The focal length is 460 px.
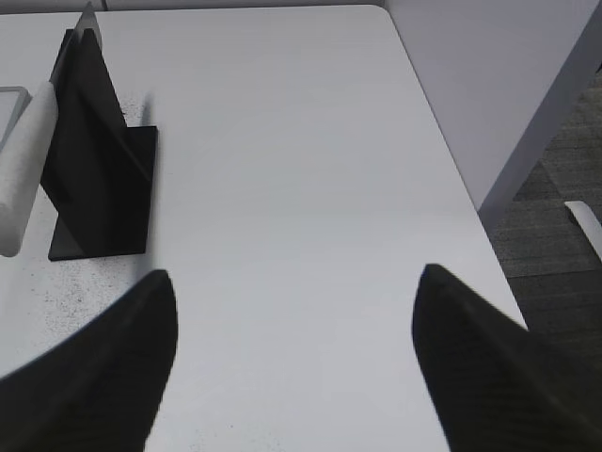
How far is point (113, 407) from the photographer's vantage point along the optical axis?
0.270 ft

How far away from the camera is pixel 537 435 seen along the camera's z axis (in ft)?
0.22

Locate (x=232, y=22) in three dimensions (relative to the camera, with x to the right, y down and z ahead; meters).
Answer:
(-0.093, -0.247, 0.615)

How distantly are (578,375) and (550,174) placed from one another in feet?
4.77

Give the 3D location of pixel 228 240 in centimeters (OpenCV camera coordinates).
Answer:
(-6.7, 2.8, 41.0)

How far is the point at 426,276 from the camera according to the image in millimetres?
112

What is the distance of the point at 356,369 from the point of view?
1.136 ft

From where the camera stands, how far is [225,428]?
31.9 centimetres

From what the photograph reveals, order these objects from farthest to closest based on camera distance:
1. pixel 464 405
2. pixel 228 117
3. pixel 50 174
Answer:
1. pixel 228 117
2. pixel 50 174
3. pixel 464 405

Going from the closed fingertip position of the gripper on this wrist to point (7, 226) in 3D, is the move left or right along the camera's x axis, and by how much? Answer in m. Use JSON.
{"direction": "left", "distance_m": 0.155}

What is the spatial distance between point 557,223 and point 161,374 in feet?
4.41

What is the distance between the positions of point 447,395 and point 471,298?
2.2cm

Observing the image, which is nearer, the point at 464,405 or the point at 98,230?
the point at 464,405

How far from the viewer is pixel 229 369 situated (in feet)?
1.12

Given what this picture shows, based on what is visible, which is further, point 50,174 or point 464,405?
point 50,174

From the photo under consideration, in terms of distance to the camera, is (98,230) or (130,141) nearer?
(98,230)

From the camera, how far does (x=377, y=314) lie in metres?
0.37

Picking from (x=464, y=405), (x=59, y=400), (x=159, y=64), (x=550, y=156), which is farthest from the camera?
(x=550, y=156)

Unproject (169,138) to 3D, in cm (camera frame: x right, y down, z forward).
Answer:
(-13.9, -7.3, 48.3)

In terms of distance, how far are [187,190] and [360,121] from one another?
20.2 centimetres

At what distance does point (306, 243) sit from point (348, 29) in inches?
13.48

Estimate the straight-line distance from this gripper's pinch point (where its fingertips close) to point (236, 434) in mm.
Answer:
238

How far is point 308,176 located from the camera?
0.46 metres

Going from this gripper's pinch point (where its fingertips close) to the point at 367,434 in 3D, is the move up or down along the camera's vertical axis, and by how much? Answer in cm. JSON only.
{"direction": "down", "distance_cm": 13.0}

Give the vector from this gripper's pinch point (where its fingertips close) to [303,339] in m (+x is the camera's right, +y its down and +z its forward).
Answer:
(0.001, 0.076, 0.238)

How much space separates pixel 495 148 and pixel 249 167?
22.9 cm

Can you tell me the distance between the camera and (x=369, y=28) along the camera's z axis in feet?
2.03
